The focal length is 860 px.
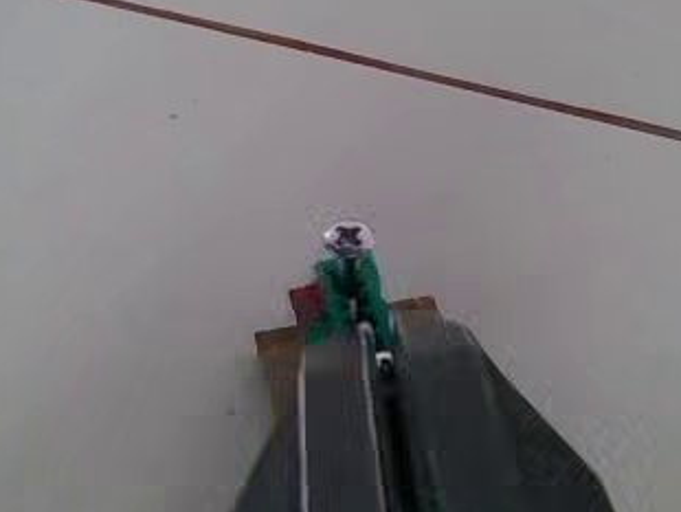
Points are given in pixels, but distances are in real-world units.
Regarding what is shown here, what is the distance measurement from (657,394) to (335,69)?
3.31 inches

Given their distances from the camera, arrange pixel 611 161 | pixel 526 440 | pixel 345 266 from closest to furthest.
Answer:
1. pixel 526 440
2. pixel 345 266
3. pixel 611 161

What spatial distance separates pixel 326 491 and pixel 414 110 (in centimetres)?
10.4

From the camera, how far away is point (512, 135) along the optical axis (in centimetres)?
15.5

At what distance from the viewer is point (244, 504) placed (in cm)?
6.8

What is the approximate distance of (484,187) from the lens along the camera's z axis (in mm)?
146

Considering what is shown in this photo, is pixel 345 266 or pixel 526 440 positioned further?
pixel 345 266

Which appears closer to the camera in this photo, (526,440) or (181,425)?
(526,440)

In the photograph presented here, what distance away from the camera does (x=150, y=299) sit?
0.428 ft

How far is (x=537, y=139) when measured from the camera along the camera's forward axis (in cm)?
15.5

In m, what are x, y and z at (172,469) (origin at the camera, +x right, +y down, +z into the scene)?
(-0.023, 0.029, 0.114)

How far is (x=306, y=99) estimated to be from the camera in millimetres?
159

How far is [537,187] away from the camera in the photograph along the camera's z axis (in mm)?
147

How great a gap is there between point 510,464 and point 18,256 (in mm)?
95

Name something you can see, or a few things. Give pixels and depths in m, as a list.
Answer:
- small screw (350, 238): 0.105 m

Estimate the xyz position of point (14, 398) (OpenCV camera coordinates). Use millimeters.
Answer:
(-47, 20, 120)

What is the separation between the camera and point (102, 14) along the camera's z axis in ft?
0.567
